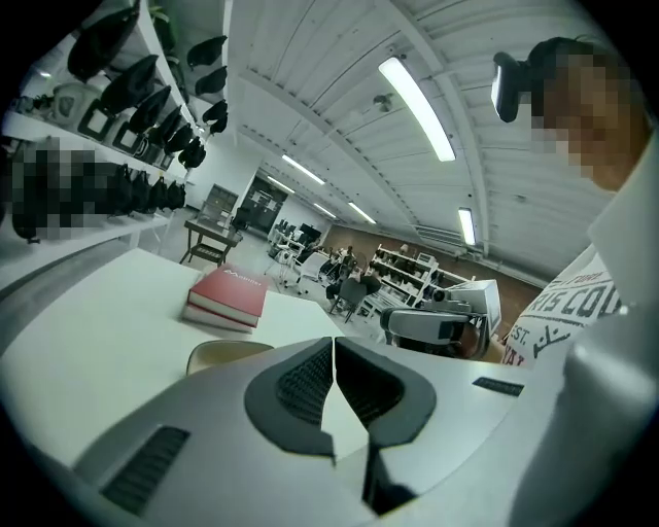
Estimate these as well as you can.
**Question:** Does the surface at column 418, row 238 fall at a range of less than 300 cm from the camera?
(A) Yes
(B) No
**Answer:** B

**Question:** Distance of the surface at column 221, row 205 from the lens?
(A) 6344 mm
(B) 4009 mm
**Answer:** B

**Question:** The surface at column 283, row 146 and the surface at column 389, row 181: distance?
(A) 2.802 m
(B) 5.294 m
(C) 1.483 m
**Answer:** A

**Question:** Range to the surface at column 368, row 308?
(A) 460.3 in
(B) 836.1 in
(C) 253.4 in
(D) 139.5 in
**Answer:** D

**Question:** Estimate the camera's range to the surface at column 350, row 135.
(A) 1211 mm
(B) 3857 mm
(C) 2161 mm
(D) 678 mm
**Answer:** C

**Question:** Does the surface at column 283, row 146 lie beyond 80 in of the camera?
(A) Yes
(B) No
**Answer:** A

